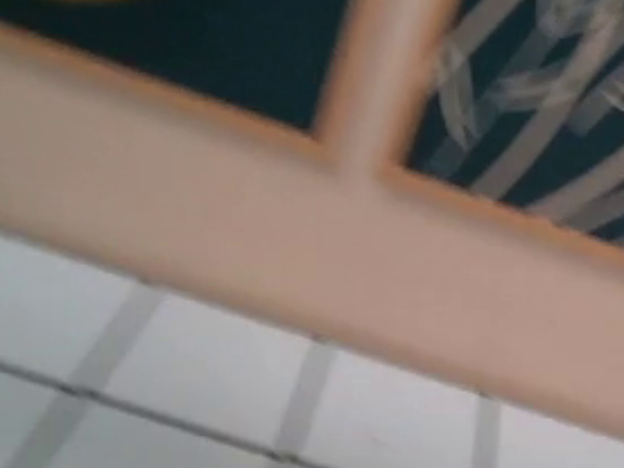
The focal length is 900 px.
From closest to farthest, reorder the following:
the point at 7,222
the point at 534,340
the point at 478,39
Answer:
the point at 478,39 < the point at 534,340 < the point at 7,222

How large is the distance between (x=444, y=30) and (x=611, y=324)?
0.184 m

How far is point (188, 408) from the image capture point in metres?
0.441

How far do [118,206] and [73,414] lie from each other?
130 mm

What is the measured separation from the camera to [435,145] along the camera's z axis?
1.491 feet

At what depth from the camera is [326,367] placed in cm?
49.1

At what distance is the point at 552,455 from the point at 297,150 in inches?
8.45

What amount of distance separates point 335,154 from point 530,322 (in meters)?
0.141

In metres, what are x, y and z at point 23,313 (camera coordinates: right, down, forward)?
(-0.142, 0.040, 0.471)

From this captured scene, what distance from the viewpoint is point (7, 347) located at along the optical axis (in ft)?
1.470

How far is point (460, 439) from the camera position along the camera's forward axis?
1.533 feet

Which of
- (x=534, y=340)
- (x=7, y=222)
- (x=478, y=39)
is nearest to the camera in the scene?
(x=478, y=39)

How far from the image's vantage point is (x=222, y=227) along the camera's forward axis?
1.639 ft

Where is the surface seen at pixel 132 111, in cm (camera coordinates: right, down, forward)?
(-8.9, -6.1, 48.1)

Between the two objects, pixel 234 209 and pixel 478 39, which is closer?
pixel 478 39

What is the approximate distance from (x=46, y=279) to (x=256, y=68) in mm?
159

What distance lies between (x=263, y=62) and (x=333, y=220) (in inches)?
3.50

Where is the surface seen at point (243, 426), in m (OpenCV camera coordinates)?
(-0.033, 0.093, 0.439)

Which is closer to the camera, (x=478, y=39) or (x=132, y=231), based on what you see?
(x=478, y=39)

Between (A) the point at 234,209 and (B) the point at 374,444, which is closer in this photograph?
(B) the point at 374,444

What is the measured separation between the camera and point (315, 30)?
0.442 meters

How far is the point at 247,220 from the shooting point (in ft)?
1.624

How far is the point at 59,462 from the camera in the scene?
1.299 feet
